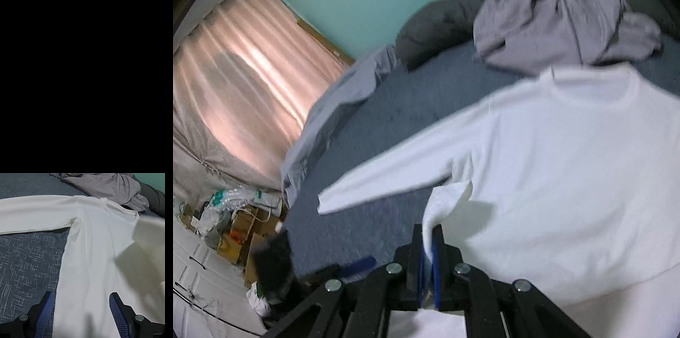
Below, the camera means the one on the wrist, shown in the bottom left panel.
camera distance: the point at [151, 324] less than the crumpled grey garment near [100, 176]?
yes
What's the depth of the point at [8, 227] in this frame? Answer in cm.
It's 19.4 cm away.
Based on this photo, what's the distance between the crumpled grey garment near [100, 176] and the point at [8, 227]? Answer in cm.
My estimate is 49.8 cm.
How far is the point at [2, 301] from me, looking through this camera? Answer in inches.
That's 4.9 in.
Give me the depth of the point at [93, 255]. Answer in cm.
Close to 24.4 cm.
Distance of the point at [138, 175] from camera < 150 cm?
yes
